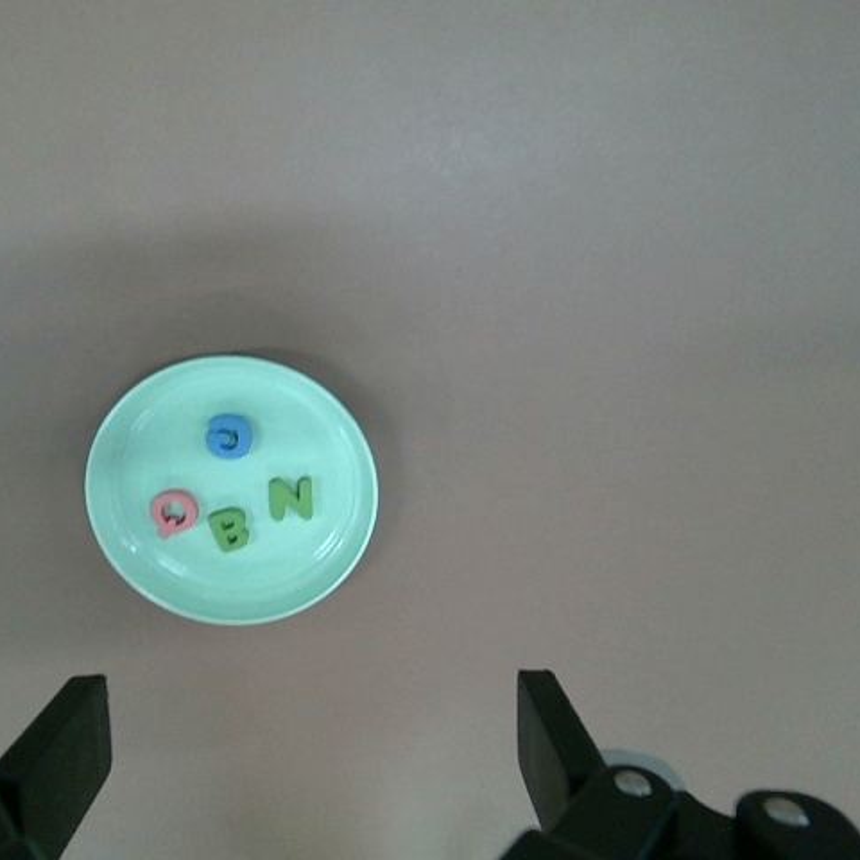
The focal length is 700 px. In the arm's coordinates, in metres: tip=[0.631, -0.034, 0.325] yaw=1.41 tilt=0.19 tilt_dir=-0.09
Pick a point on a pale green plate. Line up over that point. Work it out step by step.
Pale green plate: pixel (266, 550)
Spot straight below the gripper: (331, 376)
Gap right in the picture ≈ -0.051 m
Gap up in the picture ≈ -0.131 m
Picture right, in the arm's axes = (cos(yaw), sin(yaw)) = (cos(1.41), sin(1.41)) = (0.160, 0.987)
Picture up, in the arm's axes = (-sin(yaw), cos(yaw)) = (-0.987, 0.160)
Move = gap right × picture right + gap up × picture up = -0.051 × (0.160, 0.987) + (-0.131) × (-0.987, 0.160) = (0.121, -0.071) m
Target = tip + move = (0.631, -0.034) + (0.121, -0.071) = (0.752, -0.105) m
Distance to move = √(0.121² + (-0.071)²) = 0.140 m
Lined up before moving (within 0.02 m)? 0.140 ≥ 0.02, so no
